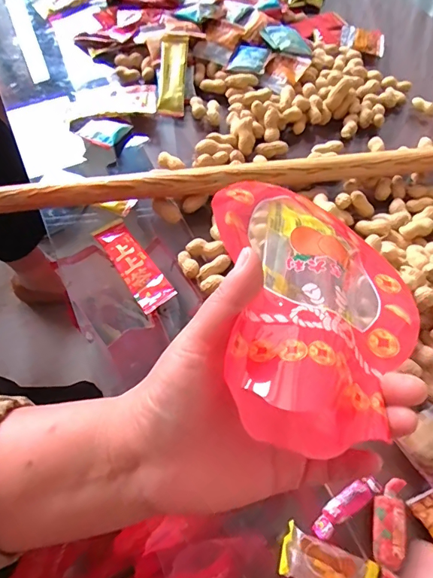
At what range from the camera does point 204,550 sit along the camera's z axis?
0.43m

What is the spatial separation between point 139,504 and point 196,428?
5.0 cm

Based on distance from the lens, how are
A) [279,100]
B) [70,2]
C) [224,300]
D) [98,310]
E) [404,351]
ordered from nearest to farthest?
1. [224,300]
2. [404,351]
3. [279,100]
4. [70,2]
5. [98,310]

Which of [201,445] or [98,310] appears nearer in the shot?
[201,445]

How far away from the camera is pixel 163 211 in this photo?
1.404 ft

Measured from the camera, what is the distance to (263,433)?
0.21 metres

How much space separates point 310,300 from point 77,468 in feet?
0.49

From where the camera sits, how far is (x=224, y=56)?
52.4cm

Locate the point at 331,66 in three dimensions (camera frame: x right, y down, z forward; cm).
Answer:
(14.6, -28.0, 54.3)

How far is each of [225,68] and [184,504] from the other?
487mm

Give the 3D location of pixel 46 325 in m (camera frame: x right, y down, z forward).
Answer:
(-0.361, 0.077, 0.911)

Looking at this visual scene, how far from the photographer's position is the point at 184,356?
21.1 centimetres

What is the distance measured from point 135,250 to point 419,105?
38.5 cm

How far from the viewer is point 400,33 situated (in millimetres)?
870

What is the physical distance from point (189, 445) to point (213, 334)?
60 mm

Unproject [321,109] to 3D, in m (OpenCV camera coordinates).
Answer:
(0.120, -0.205, 0.493)

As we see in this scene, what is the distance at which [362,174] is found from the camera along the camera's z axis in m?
0.44

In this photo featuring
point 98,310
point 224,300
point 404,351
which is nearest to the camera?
point 224,300

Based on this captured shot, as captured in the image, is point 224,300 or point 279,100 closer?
point 224,300

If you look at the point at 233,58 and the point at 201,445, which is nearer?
the point at 201,445

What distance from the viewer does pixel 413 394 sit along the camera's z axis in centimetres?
22.9

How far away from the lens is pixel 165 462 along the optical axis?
214mm

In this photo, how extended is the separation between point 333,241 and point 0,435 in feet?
0.76
